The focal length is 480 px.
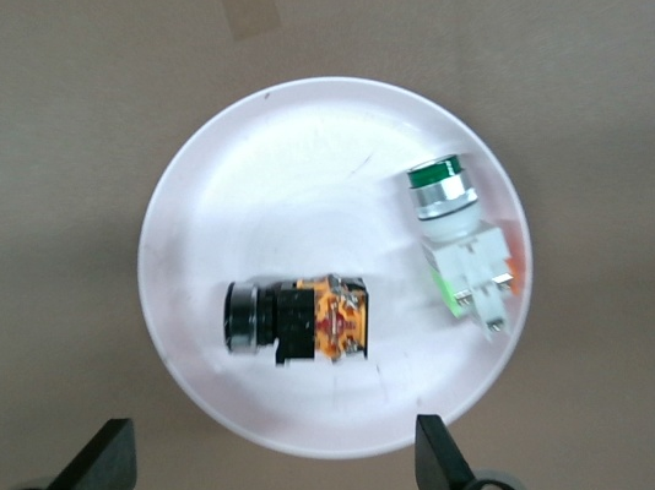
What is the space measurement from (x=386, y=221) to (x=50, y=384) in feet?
0.666

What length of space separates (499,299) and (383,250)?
0.061m

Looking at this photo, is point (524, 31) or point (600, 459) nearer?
point (524, 31)

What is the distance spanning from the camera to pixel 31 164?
0.762 ft

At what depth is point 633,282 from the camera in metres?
0.246

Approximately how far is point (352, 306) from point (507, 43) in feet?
0.467

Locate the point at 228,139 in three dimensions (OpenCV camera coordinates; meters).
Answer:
(-0.046, -0.050, 0.222)

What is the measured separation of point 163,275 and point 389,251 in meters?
0.113

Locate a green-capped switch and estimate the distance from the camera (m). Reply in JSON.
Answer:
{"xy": [458, 237], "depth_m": 0.209}

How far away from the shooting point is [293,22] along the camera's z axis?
0.222 meters

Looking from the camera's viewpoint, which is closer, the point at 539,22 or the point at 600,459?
the point at 539,22

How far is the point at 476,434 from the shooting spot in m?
0.260

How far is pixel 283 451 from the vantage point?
9.65 inches

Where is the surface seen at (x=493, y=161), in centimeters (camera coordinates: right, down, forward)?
(7.3, -3.7, 21.2)

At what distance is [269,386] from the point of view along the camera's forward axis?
0.828ft

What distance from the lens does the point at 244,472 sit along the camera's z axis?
26.4 centimetres

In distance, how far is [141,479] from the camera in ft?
0.868

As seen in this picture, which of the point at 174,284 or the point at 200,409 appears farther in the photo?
the point at 200,409
